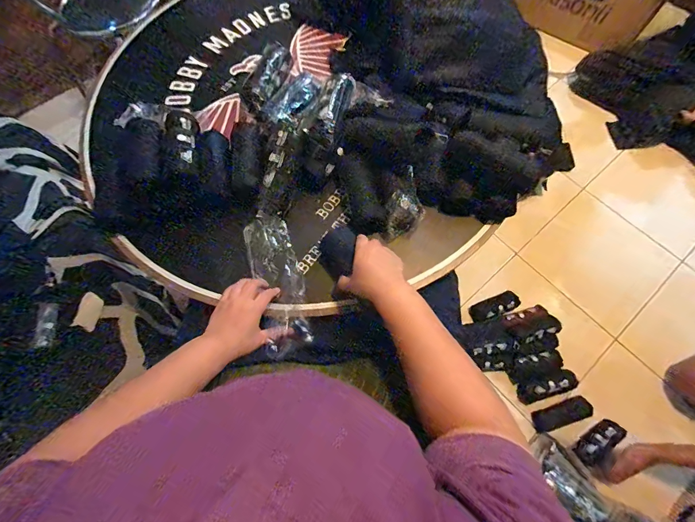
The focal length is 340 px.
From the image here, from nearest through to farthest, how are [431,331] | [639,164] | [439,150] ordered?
[431,331]
[439,150]
[639,164]

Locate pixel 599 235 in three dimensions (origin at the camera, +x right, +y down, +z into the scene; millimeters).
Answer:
(937, -93, 1244)

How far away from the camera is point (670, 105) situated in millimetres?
1363

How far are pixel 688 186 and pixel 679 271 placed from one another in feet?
1.237

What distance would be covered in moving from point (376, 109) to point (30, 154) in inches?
48.90

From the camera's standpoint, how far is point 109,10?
136.8 cm

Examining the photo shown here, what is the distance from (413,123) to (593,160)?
1.037 meters

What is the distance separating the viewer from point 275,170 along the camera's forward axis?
600mm

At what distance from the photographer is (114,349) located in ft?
3.157

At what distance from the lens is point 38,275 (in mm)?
930

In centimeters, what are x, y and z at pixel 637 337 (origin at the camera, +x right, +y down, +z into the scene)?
(96.6, 25.5, 111.5)

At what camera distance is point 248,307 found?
20.69 inches

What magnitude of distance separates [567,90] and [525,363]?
1.229 metres

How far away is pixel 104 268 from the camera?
99.0cm

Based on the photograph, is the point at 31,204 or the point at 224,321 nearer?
the point at 224,321

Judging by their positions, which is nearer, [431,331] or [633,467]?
[431,331]

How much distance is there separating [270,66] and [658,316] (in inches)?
54.30

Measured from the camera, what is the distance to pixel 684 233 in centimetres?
121.8

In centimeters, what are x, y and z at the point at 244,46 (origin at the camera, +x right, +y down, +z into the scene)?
(-26.0, -54.1, 84.7)

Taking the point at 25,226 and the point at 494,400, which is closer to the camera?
the point at 494,400

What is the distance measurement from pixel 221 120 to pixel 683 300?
1.486 metres

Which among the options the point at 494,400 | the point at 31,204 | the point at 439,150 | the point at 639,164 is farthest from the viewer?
the point at 639,164

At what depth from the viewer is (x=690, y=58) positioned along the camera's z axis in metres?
1.301
